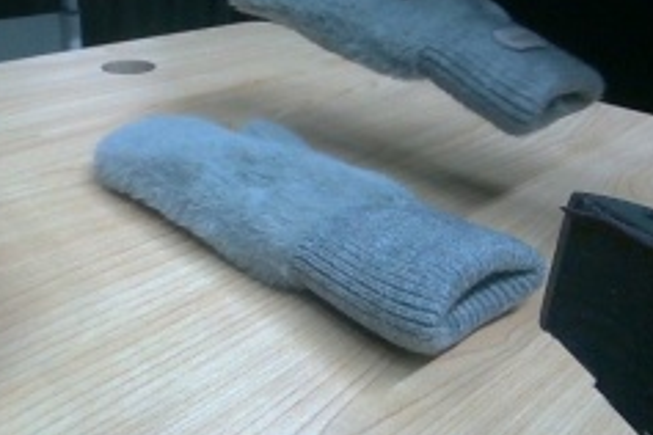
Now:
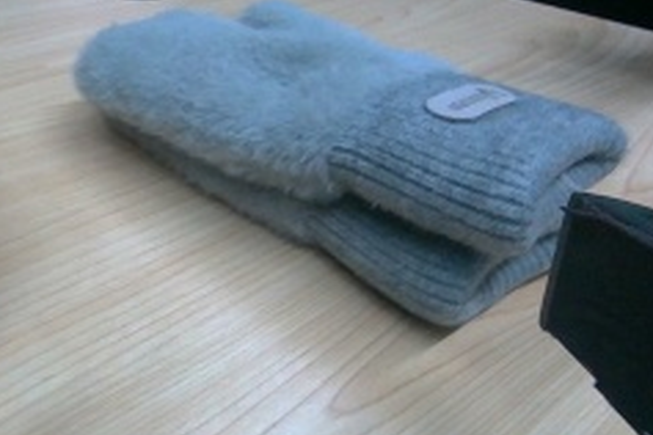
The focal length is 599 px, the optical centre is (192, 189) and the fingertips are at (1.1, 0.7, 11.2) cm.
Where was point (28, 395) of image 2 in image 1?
out of view
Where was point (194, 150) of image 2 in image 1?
[188, 224]
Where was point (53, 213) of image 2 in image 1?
[55, 269]
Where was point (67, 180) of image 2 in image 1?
[67, 239]
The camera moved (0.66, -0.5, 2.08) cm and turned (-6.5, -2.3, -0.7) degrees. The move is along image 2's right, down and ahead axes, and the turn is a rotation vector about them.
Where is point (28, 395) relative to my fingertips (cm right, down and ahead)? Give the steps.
Match in image 1: out of view, so can't triangulate
Estimated depth: about 16.8 cm
Right of the camera = (x - centre x) * depth / focal length = (28 - 192) * 16.8 / 599 = -4.6 cm
Down from the camera = (y - centre y) * depth / focal length = (395 - 189) * 16.8 / 599 = 5.8 cm
Offset = (right, down, depth) - fingertips = (-4.6, 5.8, 16.8) - (1.1, 0.7, 11.2) = (-5.7, 5.1, 5.6) cm
Between the fingers? no
